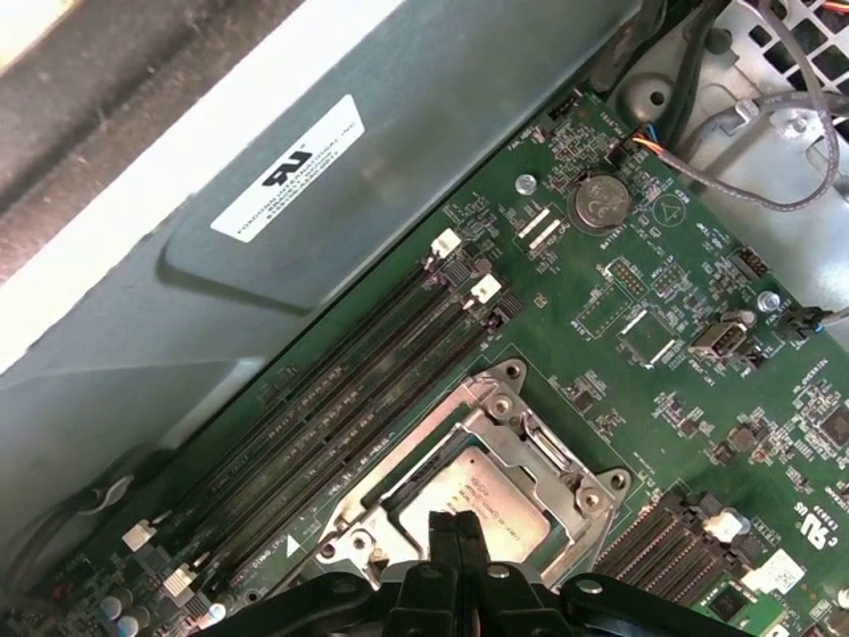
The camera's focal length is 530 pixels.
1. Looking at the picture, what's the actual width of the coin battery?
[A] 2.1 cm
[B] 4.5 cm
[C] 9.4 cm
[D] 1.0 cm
A
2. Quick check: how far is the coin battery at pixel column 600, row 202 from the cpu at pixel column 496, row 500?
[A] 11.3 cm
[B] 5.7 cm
A
